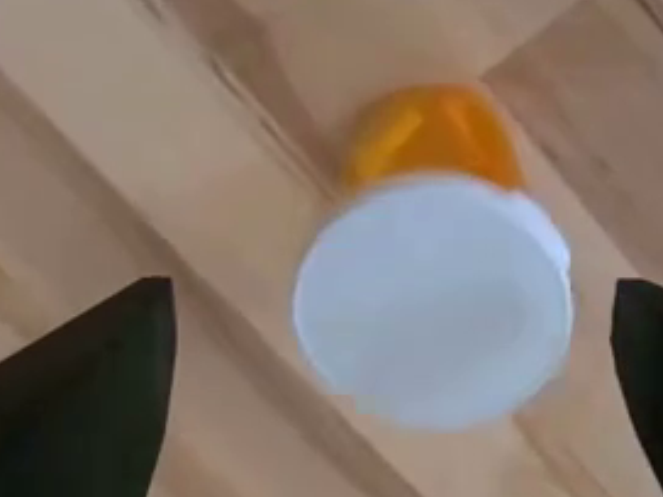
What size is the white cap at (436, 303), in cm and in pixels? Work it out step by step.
Real size ≈ 4.5 cm
Edges: (293, 303), (571, 303)
Size in pixels = 571 - 293 = 278 px
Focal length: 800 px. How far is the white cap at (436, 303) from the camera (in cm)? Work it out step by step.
Depth = focal length × real size / size in pixels = 800 × 4.5 / 278 = 12.9 cm
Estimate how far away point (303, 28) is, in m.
0.180
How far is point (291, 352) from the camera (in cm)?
21.9
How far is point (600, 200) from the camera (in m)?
0.187
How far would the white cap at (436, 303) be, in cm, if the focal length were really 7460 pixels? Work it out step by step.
Depth = focal length × real size / size in pixels = 7460 × 4.5 / 278 = 120.8 cm
